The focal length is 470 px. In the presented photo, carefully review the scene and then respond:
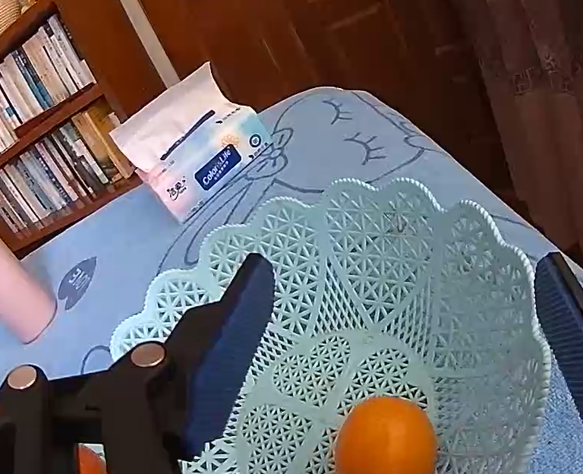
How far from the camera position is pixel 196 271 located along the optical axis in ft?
0.89

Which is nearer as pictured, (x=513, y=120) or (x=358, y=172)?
(x=358, y=172)

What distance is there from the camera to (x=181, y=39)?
1.17m

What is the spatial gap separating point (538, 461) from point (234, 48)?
47.32 inches

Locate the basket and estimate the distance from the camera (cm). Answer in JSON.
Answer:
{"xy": [467, 267], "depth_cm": 18.7}

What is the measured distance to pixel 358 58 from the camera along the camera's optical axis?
114.2 centimetres

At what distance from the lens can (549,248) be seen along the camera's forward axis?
8.52 inches

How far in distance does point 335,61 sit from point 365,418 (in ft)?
3.70

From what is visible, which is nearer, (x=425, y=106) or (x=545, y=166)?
(x=545, y=166)

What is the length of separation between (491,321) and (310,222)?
4.75 inches

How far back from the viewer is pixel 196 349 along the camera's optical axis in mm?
89

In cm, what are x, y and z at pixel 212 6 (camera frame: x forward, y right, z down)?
(110.4, -23.1, -58.1)

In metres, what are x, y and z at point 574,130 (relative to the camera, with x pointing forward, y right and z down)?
(0.715, 0.508, -0.181)

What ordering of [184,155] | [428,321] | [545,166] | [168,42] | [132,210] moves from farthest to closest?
[168,42] > [545,166] > [132,210] > [184,155] > [428,321]

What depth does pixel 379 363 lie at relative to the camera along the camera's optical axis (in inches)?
8.64

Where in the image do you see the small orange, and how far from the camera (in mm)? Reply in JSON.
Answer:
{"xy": [384, 452], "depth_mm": 149}

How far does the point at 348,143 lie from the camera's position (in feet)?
1.29

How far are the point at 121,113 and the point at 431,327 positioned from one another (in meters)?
1.05

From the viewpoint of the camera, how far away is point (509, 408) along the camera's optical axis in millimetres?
137
